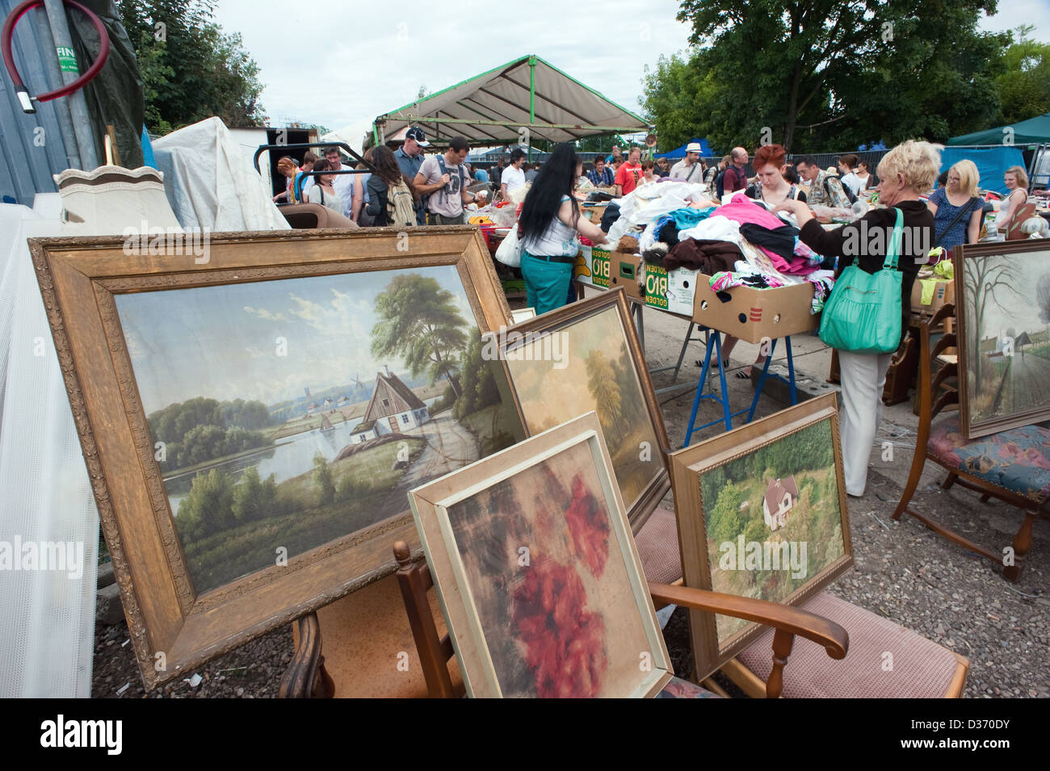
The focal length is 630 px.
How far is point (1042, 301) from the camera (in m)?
2.32
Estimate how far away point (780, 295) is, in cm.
259.4
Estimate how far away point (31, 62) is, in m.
2.32
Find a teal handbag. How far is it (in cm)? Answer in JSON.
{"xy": [867, 305], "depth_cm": 243.5}
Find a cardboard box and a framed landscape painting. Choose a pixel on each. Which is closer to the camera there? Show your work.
Cardboard box: at (755, 311), depth ≈ 254.9 cm
Framed landscape painting: at (270, 412), depth ≈ 136.8 cm
Comparison: 136.8 < 254.9
Closer to the camera: framed landscape painting
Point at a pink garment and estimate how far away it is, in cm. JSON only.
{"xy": [759, 218], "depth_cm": 282.9}
